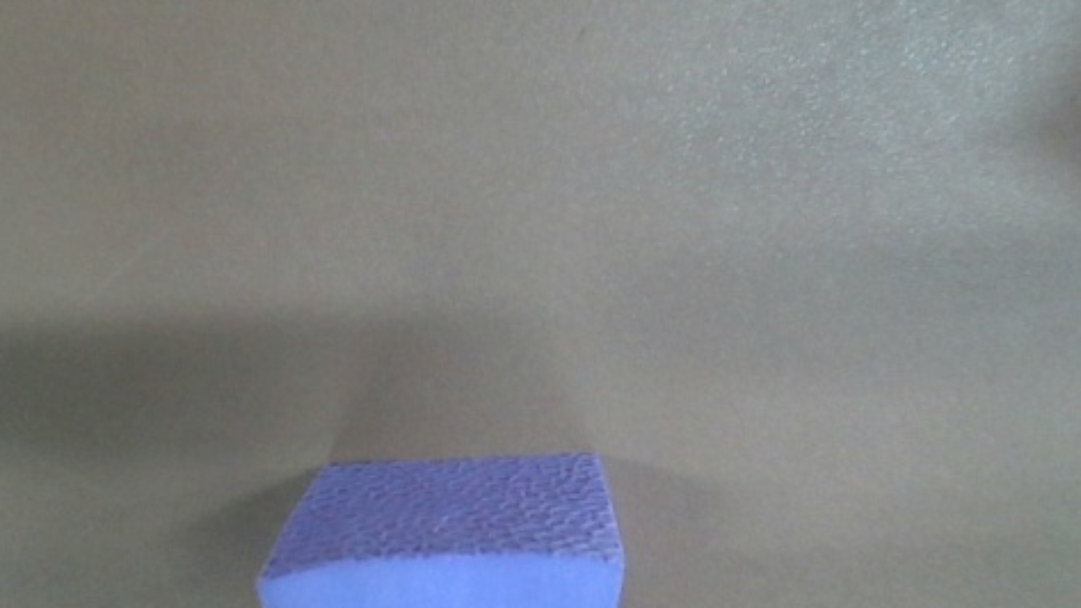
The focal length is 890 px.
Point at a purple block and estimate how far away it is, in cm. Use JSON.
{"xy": [485, 554], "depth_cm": 13.8}
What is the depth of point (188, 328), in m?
0.194
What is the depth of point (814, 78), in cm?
18.5
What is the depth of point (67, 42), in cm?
18.8
